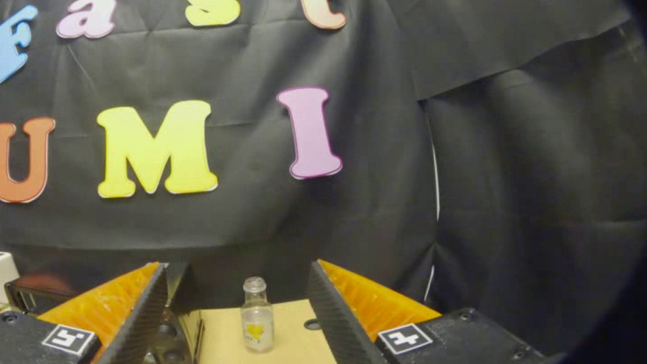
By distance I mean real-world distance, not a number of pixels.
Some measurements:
the spot at (x=107, y=116) distance from the spot at (x=147, y=9) ... 48.6 centimeters
dist the spot at (x=65, y=51) to the spot at (x=208, y=273) ... 97.8 centimeters
the spot at (x=208, y=273) depth value ... 75.6 centimeters
lens-to-spot at (x=147, y=9) distance ... 70.7 centimeters
lens-to-spot at (x=373, y=224) distance ... 94.9 centimeters
the spot at (x=87, y=51) distance from viewpoint ... 62.3 centimeters
